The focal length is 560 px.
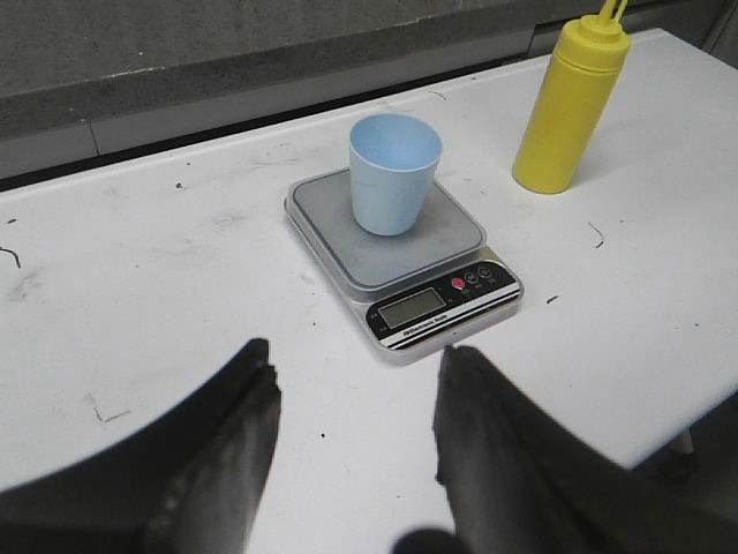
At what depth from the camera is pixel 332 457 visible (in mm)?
388

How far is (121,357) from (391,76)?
0.466 meters

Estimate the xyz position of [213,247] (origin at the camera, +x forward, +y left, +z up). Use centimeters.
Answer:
(51.2, 14.1, 0.3)

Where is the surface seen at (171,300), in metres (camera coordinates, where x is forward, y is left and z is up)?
(0.468, 0.164, -0.041)

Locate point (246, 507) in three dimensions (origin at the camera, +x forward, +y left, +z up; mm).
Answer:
(95, 21, -43)

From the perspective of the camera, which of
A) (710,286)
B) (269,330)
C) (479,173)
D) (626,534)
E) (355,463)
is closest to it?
(626,534)

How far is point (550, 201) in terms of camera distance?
60.3cm

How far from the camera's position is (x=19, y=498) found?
0.062m

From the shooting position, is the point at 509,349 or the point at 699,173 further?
the point at 699,173

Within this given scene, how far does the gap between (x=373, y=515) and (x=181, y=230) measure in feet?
0.997

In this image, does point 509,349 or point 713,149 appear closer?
point 509,349

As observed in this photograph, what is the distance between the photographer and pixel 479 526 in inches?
3.73

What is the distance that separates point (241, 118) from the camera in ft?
2.085

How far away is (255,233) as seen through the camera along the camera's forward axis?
1.738 ft

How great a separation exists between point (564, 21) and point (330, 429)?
694 mm

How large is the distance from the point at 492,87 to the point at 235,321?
492 millimetres

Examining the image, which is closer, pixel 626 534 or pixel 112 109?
pixel 626 534

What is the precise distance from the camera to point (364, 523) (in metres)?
0.360

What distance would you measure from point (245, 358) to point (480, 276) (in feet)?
1.305

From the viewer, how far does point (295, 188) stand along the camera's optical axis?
0.521 meters

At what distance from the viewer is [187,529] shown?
0.068 m

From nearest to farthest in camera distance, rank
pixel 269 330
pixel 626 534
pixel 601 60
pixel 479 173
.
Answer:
pixel 626 534, pixel 269 330, pixel 601 60, pixel 479 173

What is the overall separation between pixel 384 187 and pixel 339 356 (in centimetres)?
13.6
